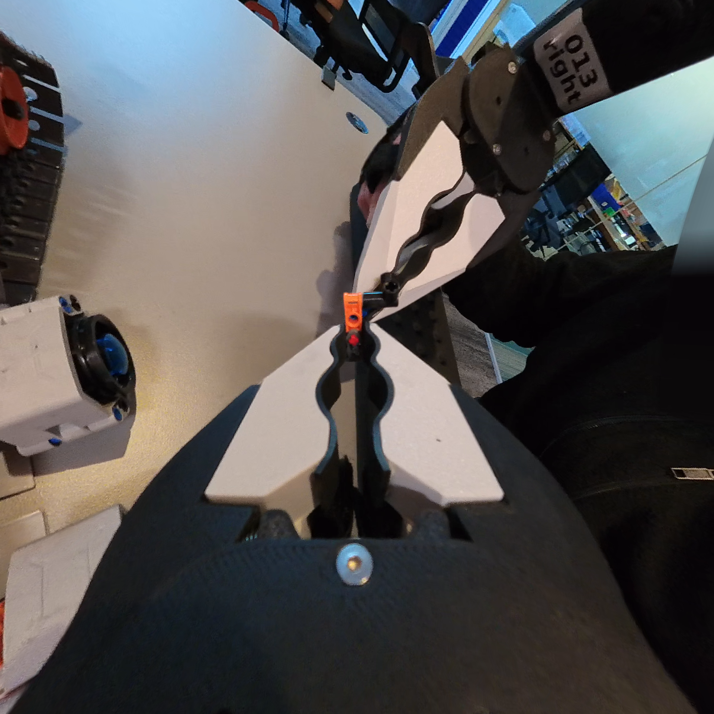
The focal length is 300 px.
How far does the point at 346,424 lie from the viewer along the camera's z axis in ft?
0.629

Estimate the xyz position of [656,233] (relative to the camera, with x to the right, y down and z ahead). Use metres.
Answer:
(2.115, -0.873, 2.115)

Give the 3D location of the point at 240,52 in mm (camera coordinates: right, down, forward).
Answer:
(-119, -312, 307)

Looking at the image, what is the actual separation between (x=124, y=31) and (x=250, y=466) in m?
0.349

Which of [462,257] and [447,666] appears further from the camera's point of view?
[462,257]

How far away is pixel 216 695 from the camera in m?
0.037

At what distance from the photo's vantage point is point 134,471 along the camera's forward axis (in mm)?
124

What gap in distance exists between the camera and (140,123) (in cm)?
19.9

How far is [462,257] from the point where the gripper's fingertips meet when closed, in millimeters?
71

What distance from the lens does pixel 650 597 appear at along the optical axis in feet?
0.582

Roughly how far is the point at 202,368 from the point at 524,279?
0.354m

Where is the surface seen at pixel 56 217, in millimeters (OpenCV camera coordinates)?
(-148, -69, 147)

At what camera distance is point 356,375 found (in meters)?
0.211

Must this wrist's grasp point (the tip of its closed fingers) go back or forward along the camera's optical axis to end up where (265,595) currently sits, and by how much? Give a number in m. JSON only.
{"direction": "back", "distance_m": 0.106}

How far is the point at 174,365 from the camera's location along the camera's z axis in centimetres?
14.9

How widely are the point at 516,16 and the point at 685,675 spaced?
496.8 centimetres

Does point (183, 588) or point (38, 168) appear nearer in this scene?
point (183, 588)

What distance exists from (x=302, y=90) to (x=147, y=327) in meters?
0.359

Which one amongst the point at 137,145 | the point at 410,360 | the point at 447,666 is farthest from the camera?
the point at 137,145

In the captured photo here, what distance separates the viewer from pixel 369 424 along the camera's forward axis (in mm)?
188

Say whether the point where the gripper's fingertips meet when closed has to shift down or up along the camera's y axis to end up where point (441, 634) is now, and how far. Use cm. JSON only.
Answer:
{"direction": "down", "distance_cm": 5.4}

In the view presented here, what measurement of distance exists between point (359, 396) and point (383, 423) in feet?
0.400

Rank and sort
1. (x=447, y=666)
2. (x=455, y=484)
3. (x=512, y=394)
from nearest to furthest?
(x=447, y=666)
(x=455, y=484)
(x=512, y=394)

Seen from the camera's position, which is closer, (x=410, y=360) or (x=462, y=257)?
(x=410, y=360)

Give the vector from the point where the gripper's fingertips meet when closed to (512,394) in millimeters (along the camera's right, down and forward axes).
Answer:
(171, 57, 179)

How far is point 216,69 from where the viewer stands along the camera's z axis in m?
0.273

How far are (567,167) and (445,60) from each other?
9.199ft
